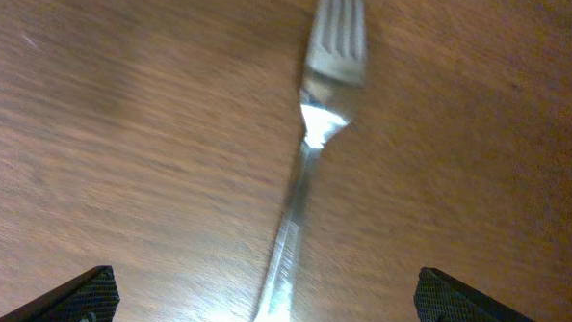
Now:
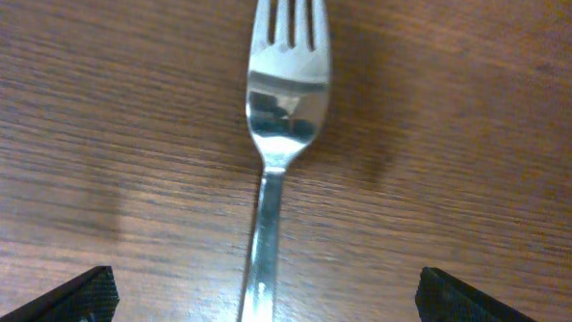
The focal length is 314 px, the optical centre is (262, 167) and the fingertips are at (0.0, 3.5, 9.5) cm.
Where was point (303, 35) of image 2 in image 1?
[345, 44]
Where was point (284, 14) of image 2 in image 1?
[332, 27]
